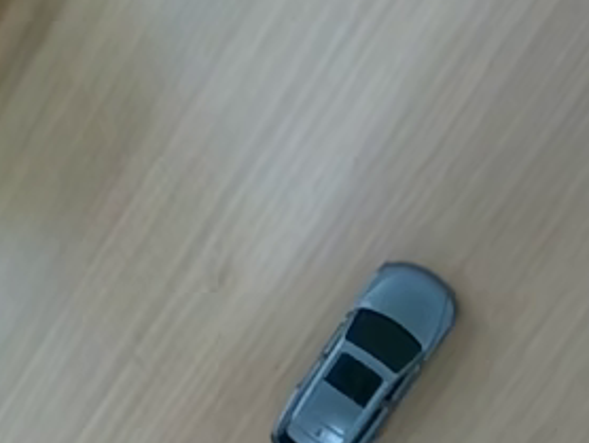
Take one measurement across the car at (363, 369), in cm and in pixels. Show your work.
Actual size ≈ 2.5 cm
Opposite edges: (326, 344), (401, 395)
Size in the image = √((401 - 326)² + (395 - 344)²) = 91 px
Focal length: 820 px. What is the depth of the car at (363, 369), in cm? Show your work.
Depth = focal length × actual size / size in the image = 820 × 2.5 / 91 = 22.5 cm
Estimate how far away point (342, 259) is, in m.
0.254
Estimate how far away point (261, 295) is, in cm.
26.2
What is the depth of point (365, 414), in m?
0.224
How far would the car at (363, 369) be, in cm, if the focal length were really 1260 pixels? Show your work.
Depth = focal length × actual size / size in the image = 1260 × 2.5 / 91 = 34.6 cm
